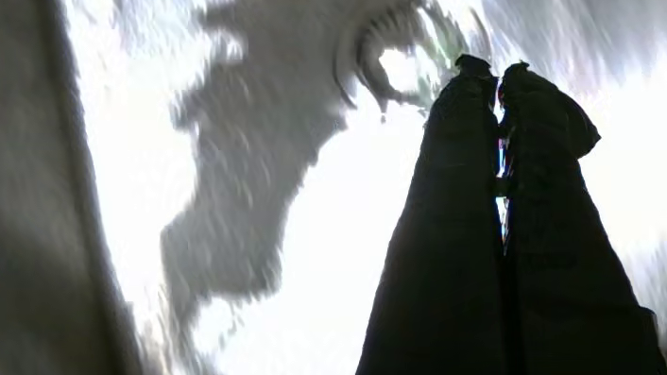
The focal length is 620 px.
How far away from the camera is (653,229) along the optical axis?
47.8 centimetres

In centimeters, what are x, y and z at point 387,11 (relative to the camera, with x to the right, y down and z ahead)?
(4.0, -12.8, 44.4)

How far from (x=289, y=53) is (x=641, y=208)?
1.000ft

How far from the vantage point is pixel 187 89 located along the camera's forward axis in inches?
17.86

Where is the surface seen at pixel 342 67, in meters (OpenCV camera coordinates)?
(0.008, -0.088, 0.452)

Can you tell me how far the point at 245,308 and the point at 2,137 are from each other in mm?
201

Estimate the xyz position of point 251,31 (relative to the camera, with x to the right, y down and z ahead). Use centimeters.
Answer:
(-5.6, -11.1, 44.6)

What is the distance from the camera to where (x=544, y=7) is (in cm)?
44.5

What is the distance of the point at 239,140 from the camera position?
0.462 metres

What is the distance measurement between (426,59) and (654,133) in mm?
195

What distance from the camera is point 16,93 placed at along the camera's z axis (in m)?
0.427

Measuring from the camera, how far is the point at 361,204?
1.561 ft

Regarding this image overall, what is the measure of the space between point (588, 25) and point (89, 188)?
0.386 metres

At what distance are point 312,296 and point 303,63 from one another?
0.178 metres

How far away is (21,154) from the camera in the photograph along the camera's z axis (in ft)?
1.381

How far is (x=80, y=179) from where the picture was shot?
46.4cm

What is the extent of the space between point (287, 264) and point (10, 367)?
0.181m

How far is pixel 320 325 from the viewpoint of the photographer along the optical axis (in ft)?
1.631
